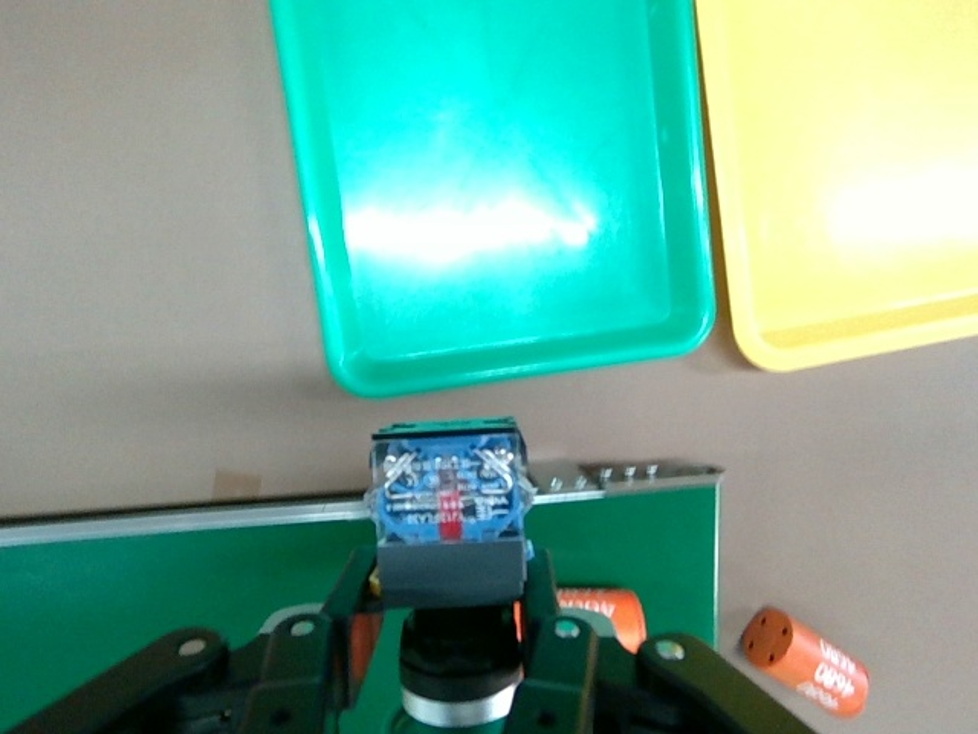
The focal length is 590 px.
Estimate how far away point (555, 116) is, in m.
0.38
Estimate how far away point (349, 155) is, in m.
0.37
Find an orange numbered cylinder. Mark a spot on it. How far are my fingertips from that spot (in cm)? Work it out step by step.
Where the fingertips would meet: pixel (453, 584), depth ≈ 16.4 cm
Orange numbered cylinder: pixel (792, 653), depth ≈ 42.2 cm
Ahead = object depth − fingertip depth = 42.2 − 16.4 = 25.8 cm
Right of the fingertips ≈ 22.6 cm
Down from the fingertips ≈ 14.5 cm
Total distance = √(ahead² + right² + down²) = √(25.8² + 22.6² + 14.5²) = 37.2 cm
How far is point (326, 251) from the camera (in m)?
0.35
